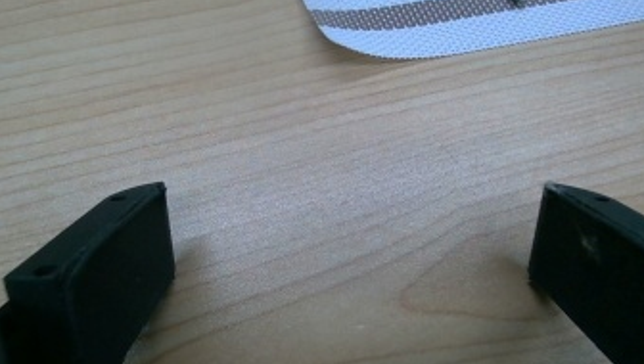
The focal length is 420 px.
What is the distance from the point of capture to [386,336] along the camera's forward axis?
95mm

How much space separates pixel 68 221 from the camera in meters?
0.104

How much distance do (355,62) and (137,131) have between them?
69 millimetres

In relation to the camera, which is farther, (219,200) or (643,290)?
(219,200)

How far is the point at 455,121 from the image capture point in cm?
12.2

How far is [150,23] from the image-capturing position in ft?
0.447

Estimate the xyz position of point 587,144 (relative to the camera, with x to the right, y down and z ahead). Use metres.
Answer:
(0.075, -0.011, 0.119)

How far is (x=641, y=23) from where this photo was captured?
14.2 centimetres

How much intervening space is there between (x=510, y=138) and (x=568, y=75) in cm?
3.3

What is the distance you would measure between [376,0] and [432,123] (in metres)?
0.051

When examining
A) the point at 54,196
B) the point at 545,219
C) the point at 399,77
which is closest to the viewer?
the point at 545,219

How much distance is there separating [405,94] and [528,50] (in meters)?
0.045

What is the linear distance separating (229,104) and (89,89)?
0.043m

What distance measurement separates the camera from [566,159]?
11.7 centimetres

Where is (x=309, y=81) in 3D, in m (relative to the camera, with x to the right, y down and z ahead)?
(-0.004, -0.031, 0.127)

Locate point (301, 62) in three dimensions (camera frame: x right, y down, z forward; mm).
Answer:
(-6, -37, 130)

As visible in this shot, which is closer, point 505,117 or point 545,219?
point 545,219

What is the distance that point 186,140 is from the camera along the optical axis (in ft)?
0.381

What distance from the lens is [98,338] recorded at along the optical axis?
62mm

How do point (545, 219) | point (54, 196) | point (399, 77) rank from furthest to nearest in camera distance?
point (399, 77), point (54, 196), point (545, 219)

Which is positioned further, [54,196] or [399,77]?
[399,77]

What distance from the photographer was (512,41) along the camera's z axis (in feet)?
0.446

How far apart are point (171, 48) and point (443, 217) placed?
97 millimetres
